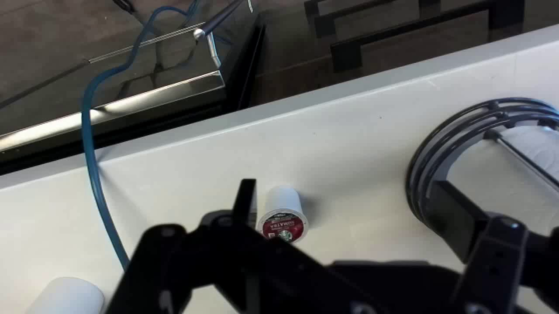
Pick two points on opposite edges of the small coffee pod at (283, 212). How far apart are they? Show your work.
True size ≈ 3.9 cm
Opposite edges: (266, 209), (306, 218)
Apparent size = √((306 - 266)² + (218 - 209)²) = 41 px
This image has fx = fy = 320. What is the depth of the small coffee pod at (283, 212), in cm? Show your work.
Depth = focal length × true size / apparent size = 320 × 3.9 / 41 = 30.4 cm
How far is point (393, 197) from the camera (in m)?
0.343
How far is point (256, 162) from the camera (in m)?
0.319
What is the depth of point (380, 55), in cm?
38.6
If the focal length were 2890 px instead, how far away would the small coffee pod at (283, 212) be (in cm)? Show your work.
Depth = focal length × true size / apparent size = 2890 × 3.9 / 41 = 274.9 cm
